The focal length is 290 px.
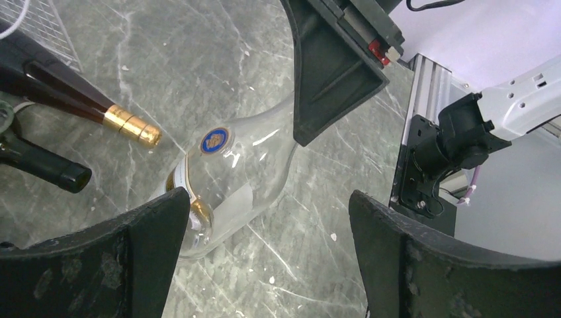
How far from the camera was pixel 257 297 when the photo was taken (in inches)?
13.33

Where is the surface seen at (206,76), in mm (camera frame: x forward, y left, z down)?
(450, 115, -133)

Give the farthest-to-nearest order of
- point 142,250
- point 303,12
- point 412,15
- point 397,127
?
point 412,15, point 397,127, point 303,12, point 142,250

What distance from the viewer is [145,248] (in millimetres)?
100

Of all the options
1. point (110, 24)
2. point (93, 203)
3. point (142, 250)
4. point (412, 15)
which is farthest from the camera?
point (412, 15)

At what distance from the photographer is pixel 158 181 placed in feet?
1.183

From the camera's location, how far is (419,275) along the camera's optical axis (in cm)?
7.7

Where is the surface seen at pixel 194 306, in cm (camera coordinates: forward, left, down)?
(31.6, 9.5, 16.2)

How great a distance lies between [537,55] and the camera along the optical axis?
0.569 meters

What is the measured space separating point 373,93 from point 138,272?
16.6 centimetres

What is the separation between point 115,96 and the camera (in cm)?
39.0

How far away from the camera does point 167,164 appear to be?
37.3cm

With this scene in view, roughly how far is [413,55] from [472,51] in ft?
0.384

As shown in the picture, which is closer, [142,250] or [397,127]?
[142,250]

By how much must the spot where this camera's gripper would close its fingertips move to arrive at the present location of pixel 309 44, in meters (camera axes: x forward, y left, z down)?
(0.029, -0.025, -0.090)

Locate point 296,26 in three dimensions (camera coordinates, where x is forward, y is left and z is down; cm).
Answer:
(17.1, -1.0, -8.1)

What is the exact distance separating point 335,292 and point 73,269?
35.8cm

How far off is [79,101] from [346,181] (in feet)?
1.215

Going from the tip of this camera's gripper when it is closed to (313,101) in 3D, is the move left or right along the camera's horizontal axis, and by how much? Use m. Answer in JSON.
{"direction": "right", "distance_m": 0.030}

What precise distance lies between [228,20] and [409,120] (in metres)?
0.388

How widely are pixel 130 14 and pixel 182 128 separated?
224mm

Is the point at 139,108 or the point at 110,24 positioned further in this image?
the point at 110,24

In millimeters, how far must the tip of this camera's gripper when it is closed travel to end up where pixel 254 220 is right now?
237

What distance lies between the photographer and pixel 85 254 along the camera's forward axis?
0.068 metres

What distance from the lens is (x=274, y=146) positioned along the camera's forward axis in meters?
0.230

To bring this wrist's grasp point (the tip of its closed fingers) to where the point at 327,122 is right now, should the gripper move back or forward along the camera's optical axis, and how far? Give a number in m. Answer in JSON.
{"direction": "forward", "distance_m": 0.064}
